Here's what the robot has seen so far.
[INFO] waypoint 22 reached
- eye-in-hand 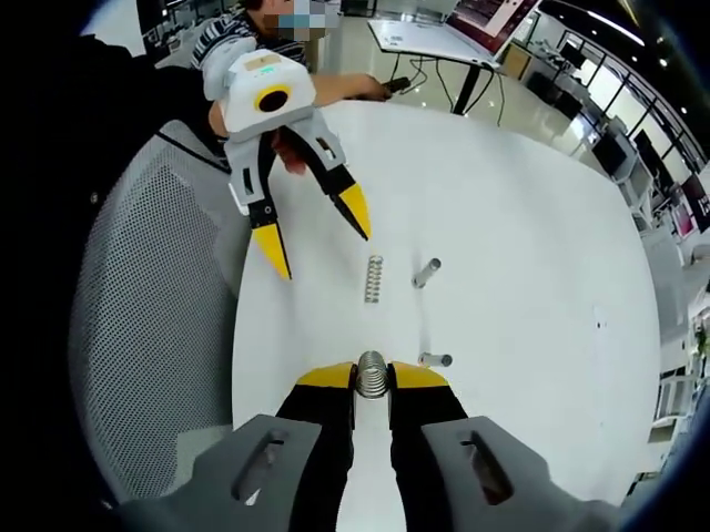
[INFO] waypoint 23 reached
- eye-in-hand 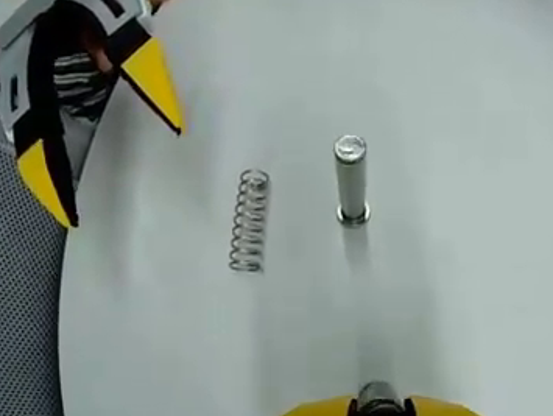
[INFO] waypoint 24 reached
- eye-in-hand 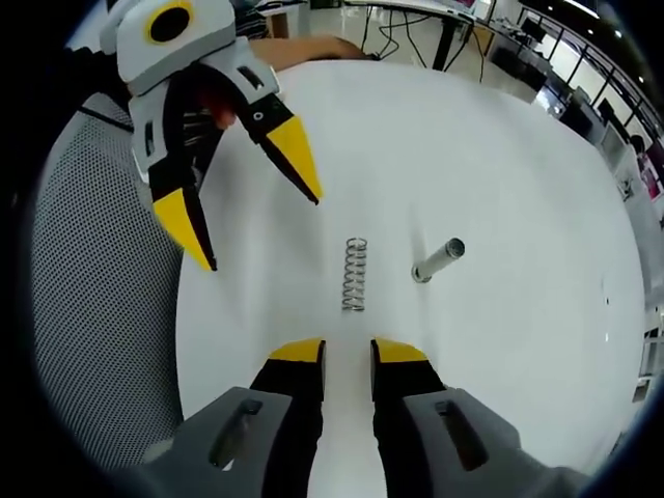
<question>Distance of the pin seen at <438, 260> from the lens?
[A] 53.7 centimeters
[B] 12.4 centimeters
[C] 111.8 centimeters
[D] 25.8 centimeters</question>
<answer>B</answer>
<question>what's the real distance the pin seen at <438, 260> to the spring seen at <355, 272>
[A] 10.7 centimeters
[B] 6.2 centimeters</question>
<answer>B</answer>
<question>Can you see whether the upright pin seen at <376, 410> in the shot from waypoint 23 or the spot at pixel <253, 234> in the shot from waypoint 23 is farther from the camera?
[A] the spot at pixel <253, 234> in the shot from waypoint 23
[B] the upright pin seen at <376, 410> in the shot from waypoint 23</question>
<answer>A</answer>
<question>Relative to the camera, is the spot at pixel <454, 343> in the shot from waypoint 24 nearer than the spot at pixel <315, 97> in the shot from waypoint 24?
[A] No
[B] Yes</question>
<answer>B</answer>
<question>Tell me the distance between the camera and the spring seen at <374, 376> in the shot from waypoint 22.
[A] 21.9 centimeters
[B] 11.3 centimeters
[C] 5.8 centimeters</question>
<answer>B</answer>
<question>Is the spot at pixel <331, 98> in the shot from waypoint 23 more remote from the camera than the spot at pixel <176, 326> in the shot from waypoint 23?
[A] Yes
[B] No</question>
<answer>A</answer>
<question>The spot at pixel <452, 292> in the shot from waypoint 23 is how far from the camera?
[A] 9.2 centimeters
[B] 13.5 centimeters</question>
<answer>B</answer>
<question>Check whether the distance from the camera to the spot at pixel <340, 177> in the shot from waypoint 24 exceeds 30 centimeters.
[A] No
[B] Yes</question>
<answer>A</answer>
